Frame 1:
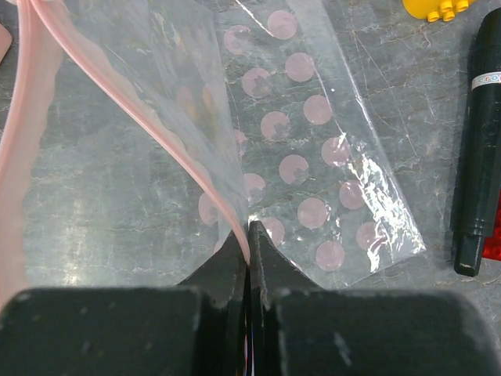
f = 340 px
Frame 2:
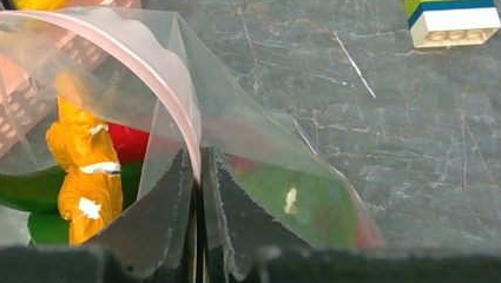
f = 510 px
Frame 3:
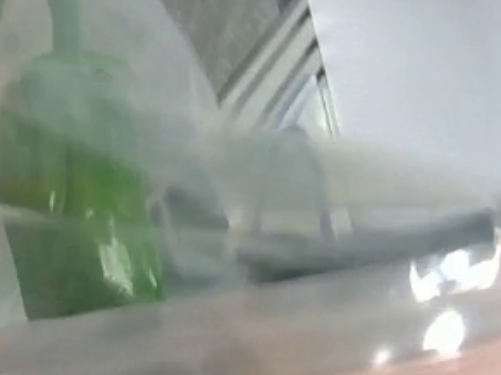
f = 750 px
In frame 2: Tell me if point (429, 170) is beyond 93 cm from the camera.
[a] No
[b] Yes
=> [a]
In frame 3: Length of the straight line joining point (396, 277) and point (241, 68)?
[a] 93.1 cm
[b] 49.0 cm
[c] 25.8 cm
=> [b]
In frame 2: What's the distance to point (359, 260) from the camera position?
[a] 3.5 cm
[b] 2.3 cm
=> [a]
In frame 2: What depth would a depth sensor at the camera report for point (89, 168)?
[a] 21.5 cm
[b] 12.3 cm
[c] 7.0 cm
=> [a]
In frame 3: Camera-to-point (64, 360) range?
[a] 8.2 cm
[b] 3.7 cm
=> [a]
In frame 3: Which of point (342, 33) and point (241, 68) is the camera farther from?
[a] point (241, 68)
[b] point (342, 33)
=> [b]
